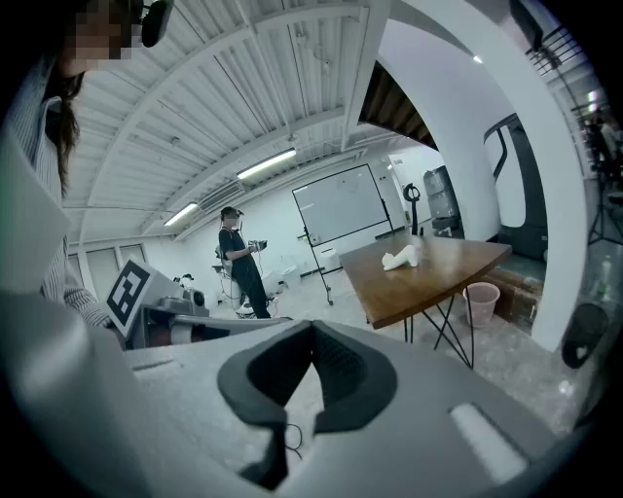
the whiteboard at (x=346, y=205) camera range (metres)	2.0
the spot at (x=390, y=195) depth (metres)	3.5
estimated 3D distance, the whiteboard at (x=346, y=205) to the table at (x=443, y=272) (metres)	1.8
